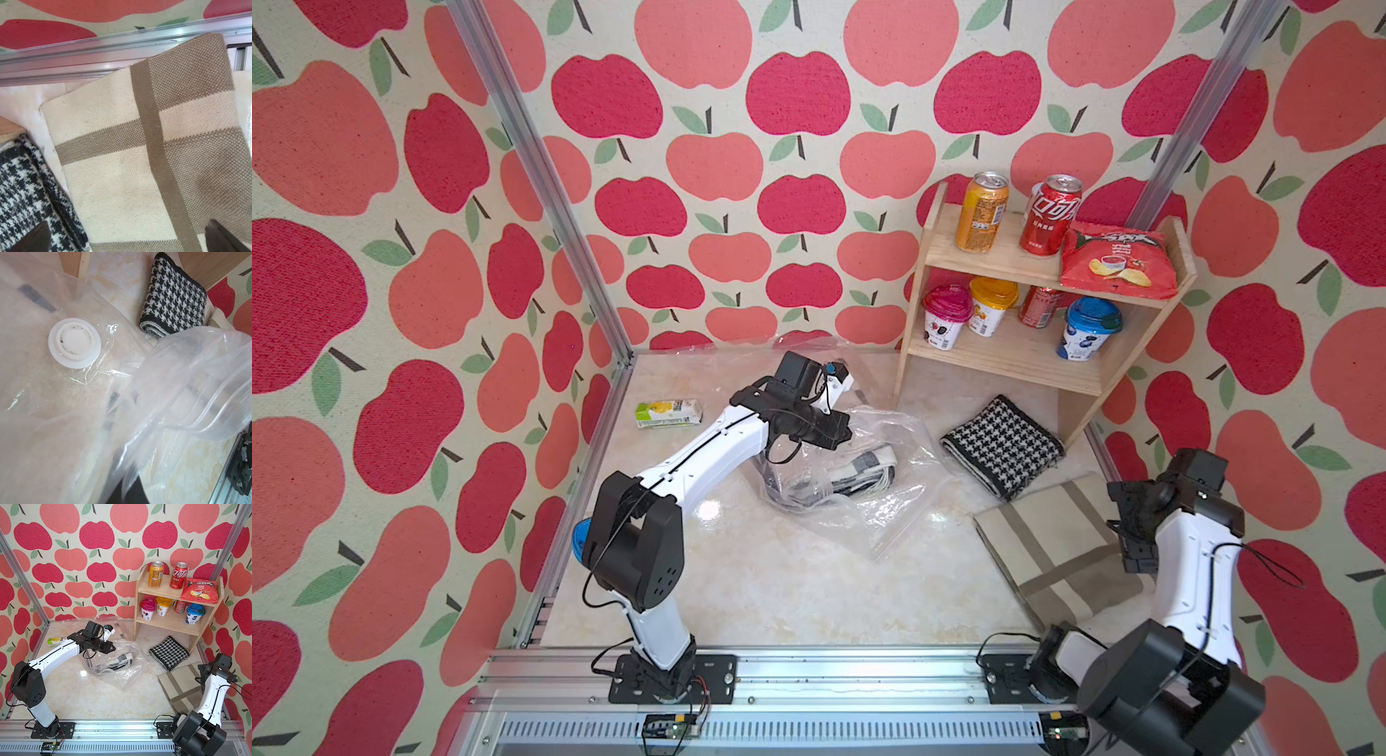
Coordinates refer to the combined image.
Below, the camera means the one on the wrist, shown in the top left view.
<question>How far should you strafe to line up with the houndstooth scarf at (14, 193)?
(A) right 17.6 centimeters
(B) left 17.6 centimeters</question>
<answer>B</answer>
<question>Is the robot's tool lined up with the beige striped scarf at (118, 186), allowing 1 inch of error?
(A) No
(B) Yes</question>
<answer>A</answer>
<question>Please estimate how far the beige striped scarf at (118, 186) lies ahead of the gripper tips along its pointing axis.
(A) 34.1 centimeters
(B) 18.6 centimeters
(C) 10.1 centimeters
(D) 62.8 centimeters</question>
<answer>C</answer>
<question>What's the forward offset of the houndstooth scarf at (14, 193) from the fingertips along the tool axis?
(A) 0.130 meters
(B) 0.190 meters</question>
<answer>A</answer>
